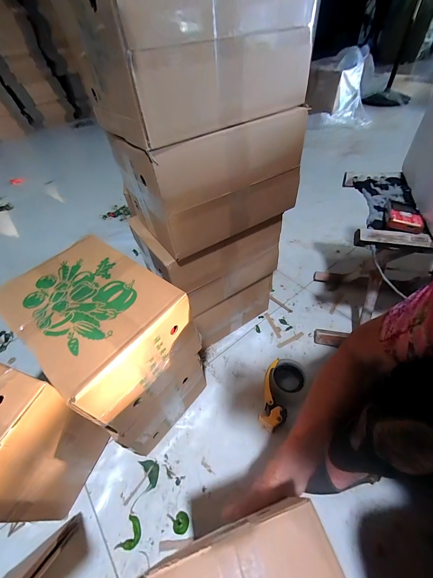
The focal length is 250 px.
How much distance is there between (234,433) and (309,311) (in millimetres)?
444

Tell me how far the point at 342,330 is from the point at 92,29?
0.836m

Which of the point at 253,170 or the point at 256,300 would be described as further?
the point at 256,300

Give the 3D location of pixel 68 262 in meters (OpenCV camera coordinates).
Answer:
(-0.288, -0.052, 0.490)

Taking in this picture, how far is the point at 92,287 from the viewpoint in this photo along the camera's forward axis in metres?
0.436

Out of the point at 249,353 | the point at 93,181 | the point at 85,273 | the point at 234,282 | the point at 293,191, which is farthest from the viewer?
the point at 93,181

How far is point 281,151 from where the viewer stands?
0.455m

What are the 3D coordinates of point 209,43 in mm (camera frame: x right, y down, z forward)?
(-9, -291, 297)

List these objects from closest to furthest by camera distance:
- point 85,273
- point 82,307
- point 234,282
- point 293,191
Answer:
point 82,307 → point 85,273 → point 293,191 → point 234,282

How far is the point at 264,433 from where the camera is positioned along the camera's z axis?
1.922 ft

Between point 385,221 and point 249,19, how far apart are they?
0.419 m

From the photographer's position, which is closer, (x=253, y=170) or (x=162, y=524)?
(x=253, y=170)

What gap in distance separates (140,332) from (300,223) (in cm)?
122.4

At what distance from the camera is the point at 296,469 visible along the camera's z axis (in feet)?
1.214

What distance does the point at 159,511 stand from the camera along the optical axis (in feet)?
1.676

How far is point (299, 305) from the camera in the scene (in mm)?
843

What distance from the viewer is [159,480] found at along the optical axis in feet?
1.780

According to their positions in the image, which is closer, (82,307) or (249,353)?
(82,307)

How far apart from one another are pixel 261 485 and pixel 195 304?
34.9 centimetres

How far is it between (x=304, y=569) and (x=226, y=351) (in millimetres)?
507

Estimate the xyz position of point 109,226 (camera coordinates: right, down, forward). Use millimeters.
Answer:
(-545, -316, 1278)

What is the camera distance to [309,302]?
33.57 inches

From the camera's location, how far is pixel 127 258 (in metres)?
0.487
